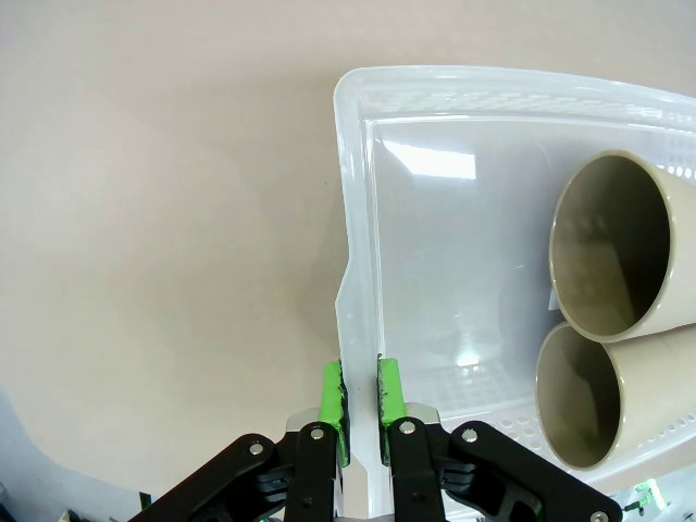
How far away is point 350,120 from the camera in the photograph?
4.77 inches

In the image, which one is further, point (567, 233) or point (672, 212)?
point (567, 233)

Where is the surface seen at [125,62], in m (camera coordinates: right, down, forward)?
(-0.136, -0.124, 0.191)

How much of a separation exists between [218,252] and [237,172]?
5.2 cm

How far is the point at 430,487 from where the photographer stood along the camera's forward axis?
0.259 feet

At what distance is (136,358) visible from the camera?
27.0 centimetres

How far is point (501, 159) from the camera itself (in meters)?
0.19

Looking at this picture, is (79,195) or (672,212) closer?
(672,212)

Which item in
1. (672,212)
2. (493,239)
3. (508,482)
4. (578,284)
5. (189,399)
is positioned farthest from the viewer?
(189,399)

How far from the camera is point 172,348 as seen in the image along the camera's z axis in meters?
0.26

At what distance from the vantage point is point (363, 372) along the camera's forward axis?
0.458ft

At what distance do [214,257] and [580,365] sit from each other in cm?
22.7

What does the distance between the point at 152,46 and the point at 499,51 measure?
0.648 feet

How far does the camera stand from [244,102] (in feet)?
0.65

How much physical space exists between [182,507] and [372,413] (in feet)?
0.28

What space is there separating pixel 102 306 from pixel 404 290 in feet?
0.72

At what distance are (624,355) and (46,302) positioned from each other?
0.40 meters

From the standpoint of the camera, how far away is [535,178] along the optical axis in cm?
19.0

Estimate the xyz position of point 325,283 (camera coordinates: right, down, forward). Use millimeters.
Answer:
(-13, 10, 235)

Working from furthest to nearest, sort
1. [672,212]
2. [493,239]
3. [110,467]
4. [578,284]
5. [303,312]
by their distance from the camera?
[110,467], [303,312], [493,239], [578,284], [672,212]

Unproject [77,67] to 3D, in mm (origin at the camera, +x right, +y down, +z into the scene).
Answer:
(-177, -131, 191)

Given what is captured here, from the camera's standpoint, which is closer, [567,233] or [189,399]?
[567,233]

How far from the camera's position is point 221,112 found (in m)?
0.20
